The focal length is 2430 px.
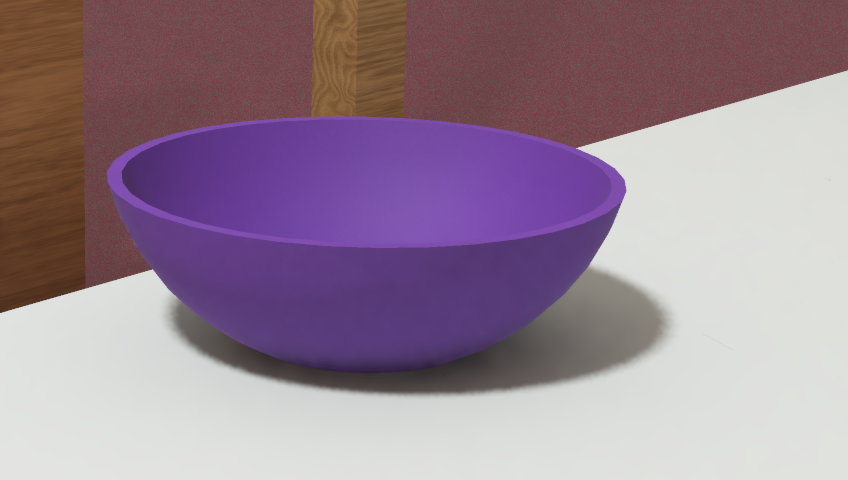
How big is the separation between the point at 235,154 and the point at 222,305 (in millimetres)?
76

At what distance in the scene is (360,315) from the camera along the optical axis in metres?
0.466

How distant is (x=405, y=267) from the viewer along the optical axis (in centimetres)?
45.8

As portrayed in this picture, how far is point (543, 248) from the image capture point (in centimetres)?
47.0

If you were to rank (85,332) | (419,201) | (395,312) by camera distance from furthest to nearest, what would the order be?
(419,201) > (85,332) > (395,312)

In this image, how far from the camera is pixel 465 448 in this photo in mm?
454

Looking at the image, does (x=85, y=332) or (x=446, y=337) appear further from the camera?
(x=85, y=332)

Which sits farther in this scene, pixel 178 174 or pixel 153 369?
pixel 178 174

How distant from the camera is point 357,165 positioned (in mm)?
555

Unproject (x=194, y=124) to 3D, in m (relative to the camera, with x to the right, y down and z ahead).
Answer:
(-0.370, -0.186, 3.911)

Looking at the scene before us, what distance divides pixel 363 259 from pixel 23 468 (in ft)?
0.243

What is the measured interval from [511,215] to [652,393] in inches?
2.75

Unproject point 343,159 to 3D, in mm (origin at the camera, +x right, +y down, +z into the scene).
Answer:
(-18, -18, 555)

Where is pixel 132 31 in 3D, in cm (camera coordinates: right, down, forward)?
(-55.6, -39.7, 462.9)

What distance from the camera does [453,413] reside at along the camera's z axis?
0.472 m

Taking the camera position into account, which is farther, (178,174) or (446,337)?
(178,174)

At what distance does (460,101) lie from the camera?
13.554ft

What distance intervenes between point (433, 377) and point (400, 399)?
0.015 metres

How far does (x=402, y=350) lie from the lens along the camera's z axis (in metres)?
0.478

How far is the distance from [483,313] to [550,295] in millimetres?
19

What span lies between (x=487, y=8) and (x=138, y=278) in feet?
14.594

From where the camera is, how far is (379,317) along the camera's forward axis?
467 millimetres

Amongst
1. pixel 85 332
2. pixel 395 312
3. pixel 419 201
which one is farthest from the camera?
pixel 419 201
